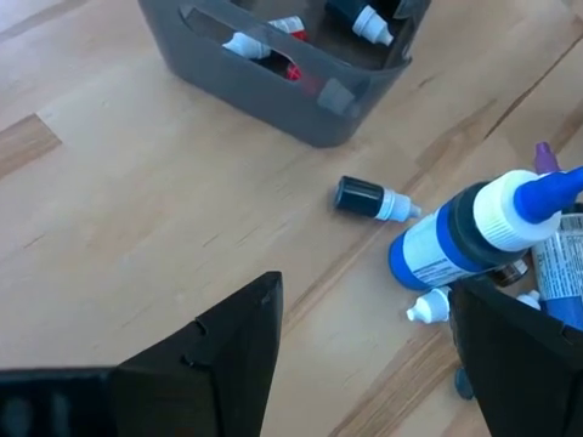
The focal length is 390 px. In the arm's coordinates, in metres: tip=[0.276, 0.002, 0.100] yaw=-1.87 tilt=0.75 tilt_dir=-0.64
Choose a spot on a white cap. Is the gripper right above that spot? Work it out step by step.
White cap: at (429, 311)
Spot straight below the gripper: (295, 325)
Offset right in the picture ~ 0.070 m
Offset up in the picture ~ 0.008 m
Picture right, in the arm's axes = (cos(yaw), sin(yaw)) = (cos(-1.87), sin(-1.87)) = (-0.295, -0.956)
Picture up, in the arm's axes = (-sin(yaw), cos(yaw)) = (0.956, -0.295)
Move = offset right * picture right + offset up * picture up = 0.070 * (-0.295, -0.956) + 0.008 * (0.956, -0.295) = (-0.013, -0.069) m
Goal = tip + move = (0.276, 0.002) + (-0.013, -0.069) = (0.263, -0.067) m
Distance to move = sqrt((-0.013)**2 + (-0.069)**2) = 0.070 m
Lined up (within 0.02 m)? 0.070 >= 0.02, so no
